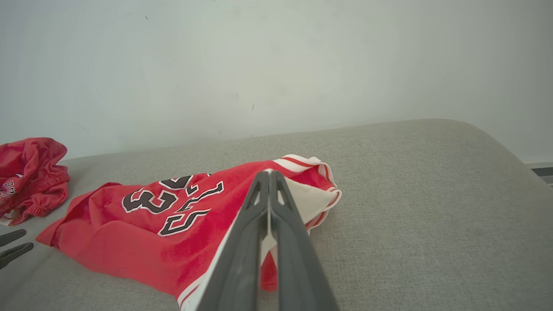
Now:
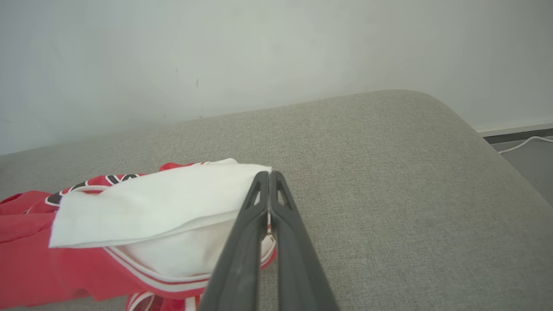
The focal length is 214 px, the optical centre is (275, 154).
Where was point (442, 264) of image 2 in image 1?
[493, 265]
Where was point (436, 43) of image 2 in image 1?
[477, 78]
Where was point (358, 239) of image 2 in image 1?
[416, 241]
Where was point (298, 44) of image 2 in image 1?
[347, 76]
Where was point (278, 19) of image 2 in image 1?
[331, 56]
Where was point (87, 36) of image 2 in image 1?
[171, 65]
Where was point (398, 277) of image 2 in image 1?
[454, 273]
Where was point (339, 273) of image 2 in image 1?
[402, 266]
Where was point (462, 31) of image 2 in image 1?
[502, 68]
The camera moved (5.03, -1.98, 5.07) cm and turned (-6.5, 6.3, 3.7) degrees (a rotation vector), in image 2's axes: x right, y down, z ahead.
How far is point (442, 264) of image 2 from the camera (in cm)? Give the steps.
Match in image 1: (493, 265)
Lens distortion: too large to triangulate
Depth ≈ 16.3 cm
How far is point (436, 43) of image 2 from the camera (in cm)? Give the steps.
Match in image 1: (477, 78)
Lens distortion: too large to triangulate
Depth ≈ 42.9 cm
